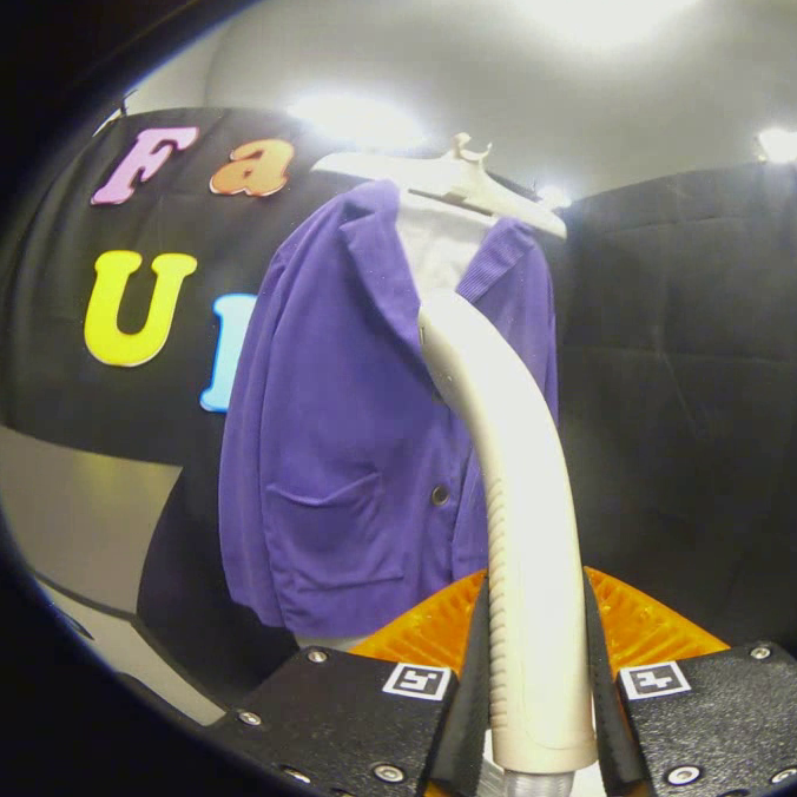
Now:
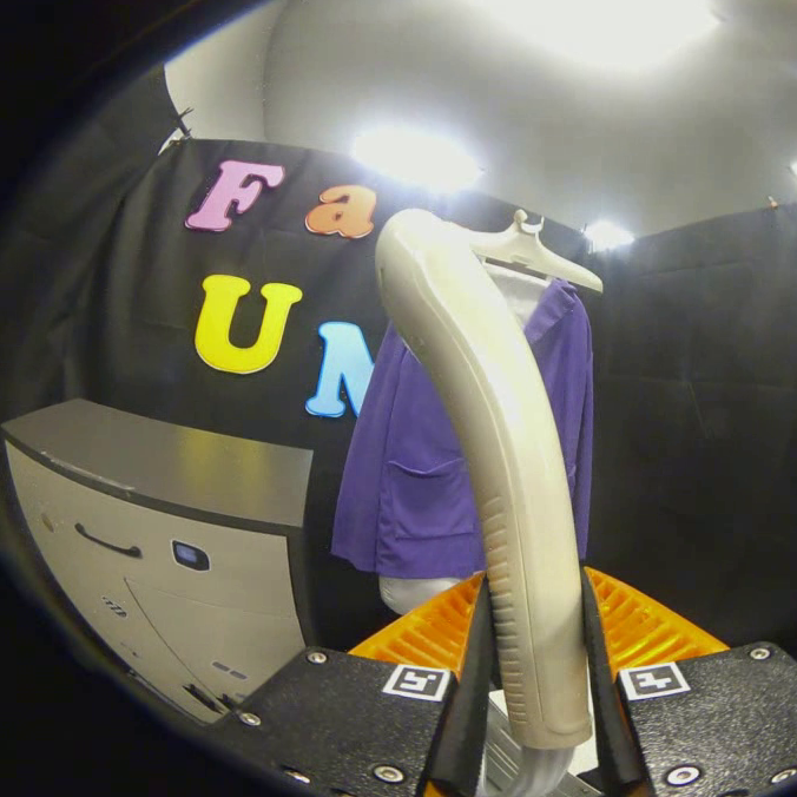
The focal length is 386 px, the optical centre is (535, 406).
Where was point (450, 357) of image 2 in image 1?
moved
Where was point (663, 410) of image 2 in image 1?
[630, 389]
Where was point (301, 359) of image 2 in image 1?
[193, 342]
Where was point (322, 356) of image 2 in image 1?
[217, 338]
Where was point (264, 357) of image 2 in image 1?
[153, 344]
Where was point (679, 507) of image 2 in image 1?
[657, 505]
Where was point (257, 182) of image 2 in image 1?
[168, 146]
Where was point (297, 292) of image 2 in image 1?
[192, 263]
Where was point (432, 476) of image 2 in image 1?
[332, 506]
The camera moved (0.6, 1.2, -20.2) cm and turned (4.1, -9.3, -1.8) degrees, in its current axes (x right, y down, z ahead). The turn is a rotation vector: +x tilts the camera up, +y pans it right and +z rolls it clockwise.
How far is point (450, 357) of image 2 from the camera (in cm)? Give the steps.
Same point in image 1: it moved, so can't triangulate
Depth: about 12.0 cm
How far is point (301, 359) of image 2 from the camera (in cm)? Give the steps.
Same point in image 1: (193, 342)
Lens distortion: too large to triangulate
Depth: about 91.8 cm
